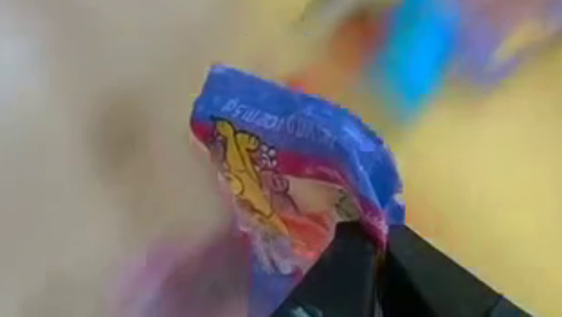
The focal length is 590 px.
How far is the spot at (x=442, y=173) from the spot at (x=530, y=108)? Answer in centimetres. Digits only.
5.9
What's the range from the camera to the spot at (x=530, y=108)? Answer in centimetres. Digits only.
28.1
How far is the spot at (x=317, y=316) from where the picture was taken? Answer in centimetres. Digits only.
7.0
How far is the spot at (x=543, y=208) away from the spot at (x=65, y=99)? Answer in centimetres. Digits only.
22.5
depth from camera for the spot at (x=191, y=303)
Answer in centimetres. Digits only.
23.8
depth of the spot at (x=65, y=99)
Answer in centimetres. Digits only.
27.8
Between the spot at (x=191, y=303) and the spot at (x=45, y=123), how far is it? Answer in centimetres. Digits only.
10.7
How much distance separates the camera from the spot at (x=442, y=173)? Answer in centimetres. Digits only.
26.8
